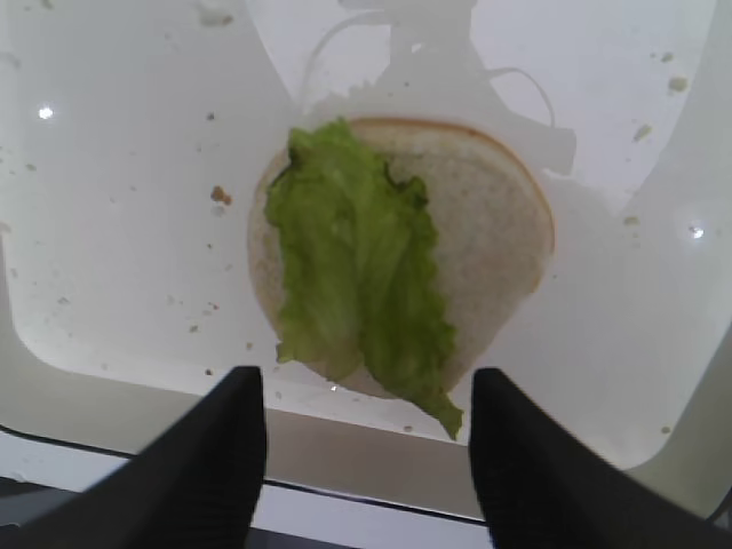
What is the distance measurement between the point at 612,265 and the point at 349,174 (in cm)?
8.5

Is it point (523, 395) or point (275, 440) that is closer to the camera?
point (523, 395)

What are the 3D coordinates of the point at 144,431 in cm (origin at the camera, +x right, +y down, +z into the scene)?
(-7.8, 6.1, 19.5)

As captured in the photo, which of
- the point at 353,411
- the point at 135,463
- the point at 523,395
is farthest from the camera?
the point at 353,411

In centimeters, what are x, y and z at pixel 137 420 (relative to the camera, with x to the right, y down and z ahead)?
(-8.2, 5.7, 19.8)

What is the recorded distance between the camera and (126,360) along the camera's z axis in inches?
7.99

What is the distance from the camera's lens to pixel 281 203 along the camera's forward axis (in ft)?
0.498

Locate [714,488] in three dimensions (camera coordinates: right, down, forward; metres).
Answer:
(0.111, 0.074, 0.180)

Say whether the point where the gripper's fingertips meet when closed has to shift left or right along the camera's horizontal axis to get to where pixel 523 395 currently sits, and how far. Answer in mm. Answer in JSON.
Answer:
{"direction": "right", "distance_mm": 29}

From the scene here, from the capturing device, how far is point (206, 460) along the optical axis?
84 mm

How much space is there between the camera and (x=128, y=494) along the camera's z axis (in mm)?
72

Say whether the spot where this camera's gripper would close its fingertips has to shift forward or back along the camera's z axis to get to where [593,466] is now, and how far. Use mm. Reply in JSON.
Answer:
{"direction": "back", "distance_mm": 39}

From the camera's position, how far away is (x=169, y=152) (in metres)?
0.166

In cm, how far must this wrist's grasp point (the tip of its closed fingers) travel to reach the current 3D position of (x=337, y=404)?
8.7

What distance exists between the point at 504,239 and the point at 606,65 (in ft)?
0.167

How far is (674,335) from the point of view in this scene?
17.7cm

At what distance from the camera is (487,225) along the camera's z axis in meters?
0.154

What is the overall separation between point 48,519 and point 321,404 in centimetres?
14.1

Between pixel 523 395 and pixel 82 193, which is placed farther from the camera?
pixel 82 193

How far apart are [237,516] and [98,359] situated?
0.129 meters

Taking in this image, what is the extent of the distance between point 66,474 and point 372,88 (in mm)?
203

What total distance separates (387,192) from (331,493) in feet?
0.359

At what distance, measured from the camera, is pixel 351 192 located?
0.469ft

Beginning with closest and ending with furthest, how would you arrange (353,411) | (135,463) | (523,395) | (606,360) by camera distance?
(135,463) < (523,395) < (606,360) < (353,411)

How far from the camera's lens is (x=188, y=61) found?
154 millimetres

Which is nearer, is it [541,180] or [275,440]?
[541,180]

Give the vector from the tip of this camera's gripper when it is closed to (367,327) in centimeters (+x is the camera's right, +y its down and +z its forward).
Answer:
(0.0, -1.3, 3.5)
